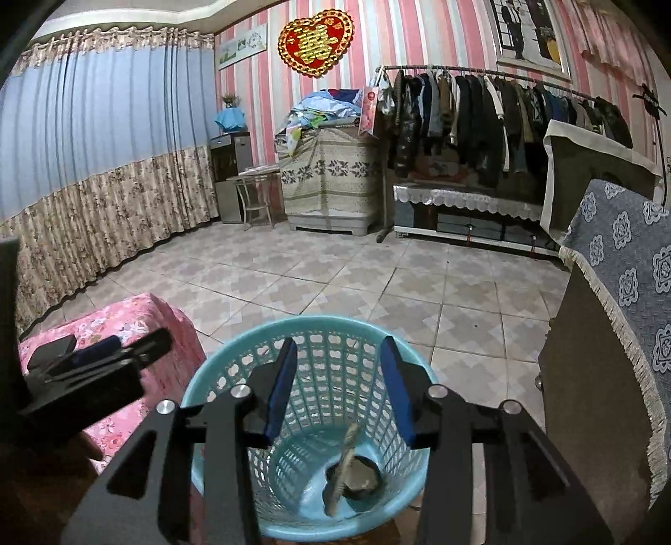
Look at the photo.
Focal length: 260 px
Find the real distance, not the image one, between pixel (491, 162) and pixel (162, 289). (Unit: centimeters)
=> Somewhere around 230.1 centimeters.
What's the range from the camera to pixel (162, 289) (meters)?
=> Roughly 1.455 meters.
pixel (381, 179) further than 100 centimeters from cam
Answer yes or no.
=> Yes.
